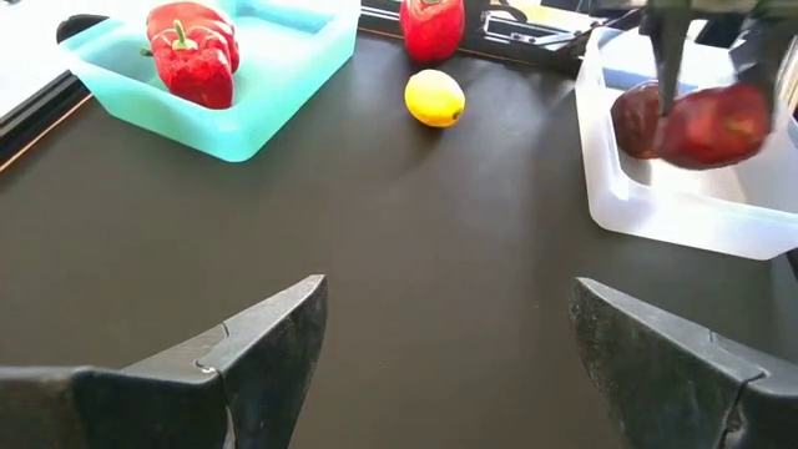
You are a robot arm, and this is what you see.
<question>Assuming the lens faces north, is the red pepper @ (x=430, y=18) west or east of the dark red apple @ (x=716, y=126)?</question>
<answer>West.</answer>
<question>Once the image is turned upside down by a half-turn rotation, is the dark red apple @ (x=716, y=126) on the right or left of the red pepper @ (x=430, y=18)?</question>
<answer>Left.</answer>
